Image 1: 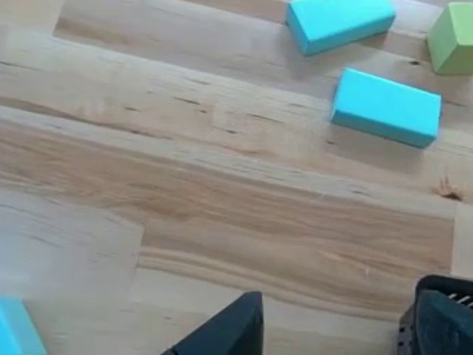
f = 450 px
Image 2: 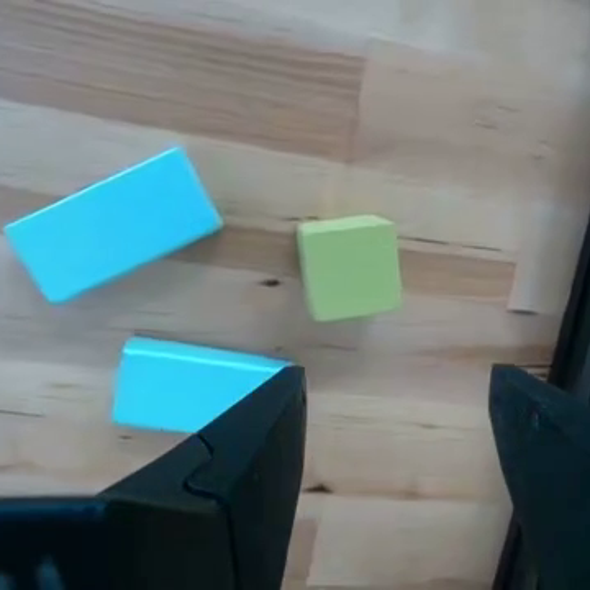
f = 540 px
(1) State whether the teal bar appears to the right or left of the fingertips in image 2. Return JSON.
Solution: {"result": "left"}
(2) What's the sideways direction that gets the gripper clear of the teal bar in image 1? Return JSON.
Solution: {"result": "left"}
